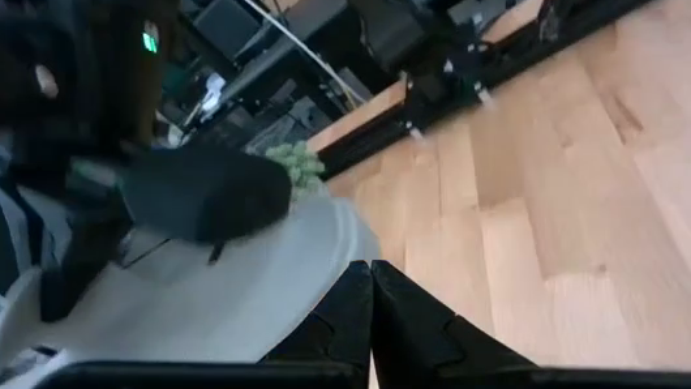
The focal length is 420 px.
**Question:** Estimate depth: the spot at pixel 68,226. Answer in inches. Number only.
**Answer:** 6.8

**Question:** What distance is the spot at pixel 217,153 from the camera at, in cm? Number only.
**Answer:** 15.4

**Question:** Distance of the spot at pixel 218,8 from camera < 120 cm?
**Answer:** no

